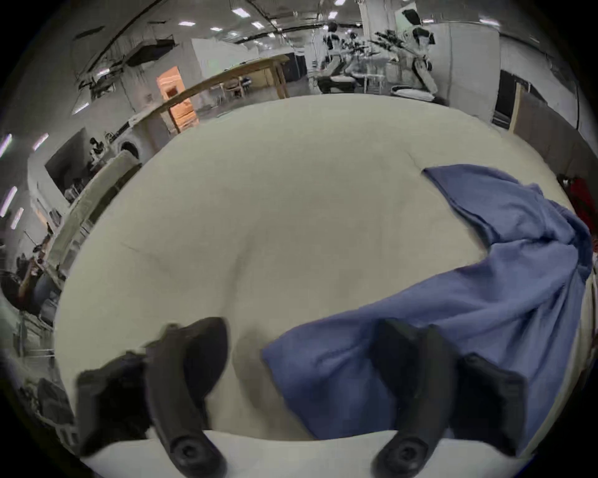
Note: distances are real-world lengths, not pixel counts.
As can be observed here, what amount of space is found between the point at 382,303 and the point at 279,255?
0.087 m

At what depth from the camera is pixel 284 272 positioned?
0.439 feet

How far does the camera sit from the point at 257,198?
0.195 m

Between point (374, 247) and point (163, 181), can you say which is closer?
point (374, 247)

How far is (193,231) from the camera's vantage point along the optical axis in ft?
0.596

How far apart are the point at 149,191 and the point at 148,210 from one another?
11.1cm

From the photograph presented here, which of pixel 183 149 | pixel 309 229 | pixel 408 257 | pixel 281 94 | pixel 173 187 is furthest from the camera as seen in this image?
pixel 281 94

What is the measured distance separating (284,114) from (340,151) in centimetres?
32.2

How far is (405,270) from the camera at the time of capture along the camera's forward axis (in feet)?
0.384

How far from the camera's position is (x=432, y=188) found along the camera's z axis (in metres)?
0.162

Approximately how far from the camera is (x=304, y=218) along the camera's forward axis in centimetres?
16.3

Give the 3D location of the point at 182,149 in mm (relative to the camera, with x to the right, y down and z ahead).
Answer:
(-382, -293, 447)

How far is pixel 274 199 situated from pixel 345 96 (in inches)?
25.25

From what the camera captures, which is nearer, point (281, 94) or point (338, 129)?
point (338, 129)

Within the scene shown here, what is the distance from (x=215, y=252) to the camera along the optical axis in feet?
0.516

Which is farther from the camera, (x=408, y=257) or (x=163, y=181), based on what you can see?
(x=163, y=181)

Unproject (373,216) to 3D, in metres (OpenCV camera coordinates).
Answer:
(0.068, -0.022, 0.152)

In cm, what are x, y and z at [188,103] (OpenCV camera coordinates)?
(-398.9, -491.7, 430.4)

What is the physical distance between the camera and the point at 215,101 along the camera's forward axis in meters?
4.386

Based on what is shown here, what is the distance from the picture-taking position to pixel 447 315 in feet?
0.270

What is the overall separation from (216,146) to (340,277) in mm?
412

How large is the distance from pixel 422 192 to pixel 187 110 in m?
7.712

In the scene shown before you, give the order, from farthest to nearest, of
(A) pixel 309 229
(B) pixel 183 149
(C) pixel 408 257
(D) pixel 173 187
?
(B) pixel 183 149
(D) pixel 173 187
(A) pixel 309 229
(C) pixel 408 257
